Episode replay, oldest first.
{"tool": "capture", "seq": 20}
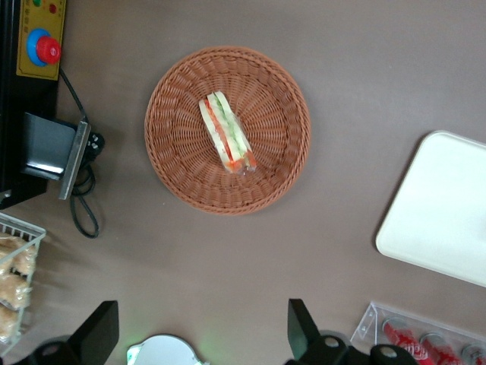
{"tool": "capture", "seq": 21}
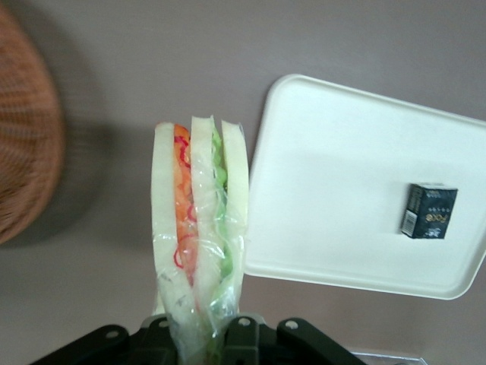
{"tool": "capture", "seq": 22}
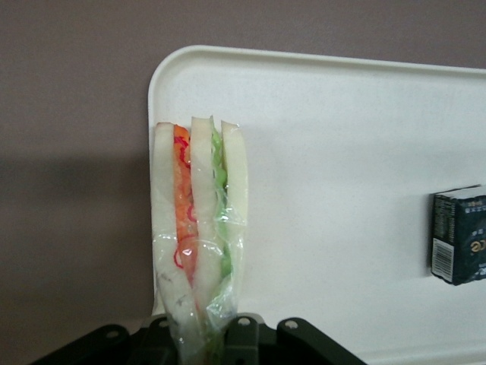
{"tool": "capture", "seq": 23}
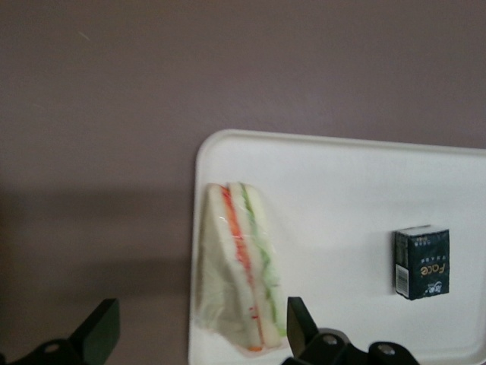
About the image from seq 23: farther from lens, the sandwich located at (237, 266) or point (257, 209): point (257, 209)
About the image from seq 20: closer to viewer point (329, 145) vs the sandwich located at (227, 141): the sandwich located at (227, 141)
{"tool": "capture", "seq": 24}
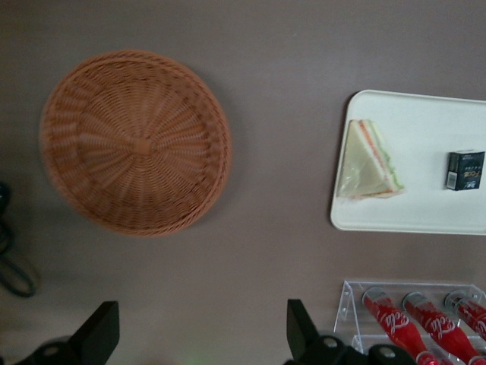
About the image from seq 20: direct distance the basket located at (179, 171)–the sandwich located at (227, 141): 14.5 cm
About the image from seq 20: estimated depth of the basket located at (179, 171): 56.7 cm
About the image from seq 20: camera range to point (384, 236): 60.7 cm
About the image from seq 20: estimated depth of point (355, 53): 52.1 cm
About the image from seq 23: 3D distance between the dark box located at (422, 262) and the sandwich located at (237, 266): 21.2 cm
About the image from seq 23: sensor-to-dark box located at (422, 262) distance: 31.4 cm
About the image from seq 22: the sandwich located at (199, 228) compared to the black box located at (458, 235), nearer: the sandwich
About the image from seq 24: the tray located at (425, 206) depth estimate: 59.5 cm
